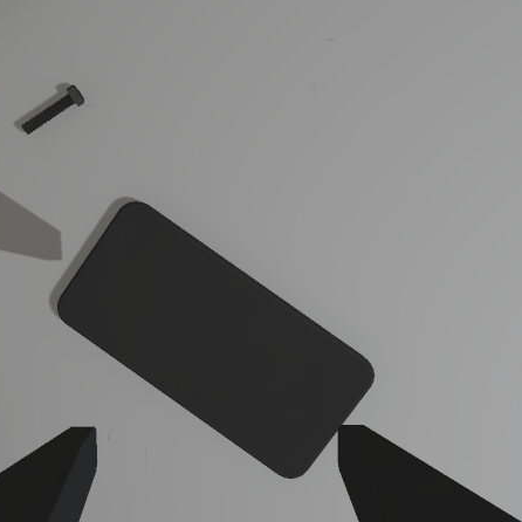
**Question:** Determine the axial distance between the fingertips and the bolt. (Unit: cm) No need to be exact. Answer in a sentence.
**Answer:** That'd be 13 centimetres.

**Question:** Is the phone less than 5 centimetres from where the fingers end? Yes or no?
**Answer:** No

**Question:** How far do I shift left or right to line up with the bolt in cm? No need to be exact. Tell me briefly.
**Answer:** 8 centimetres left to line up with the bolt.

